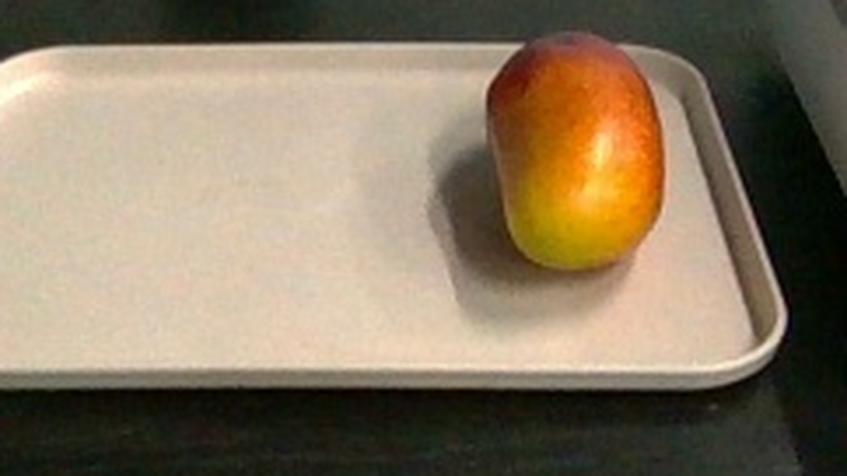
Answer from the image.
I need the width of the mango at (575, 148). Measure in centimeters. Just the number. 5.8
Say the depth of the mango at (575, 148). Measure in centimeters. Just the number. 46.7
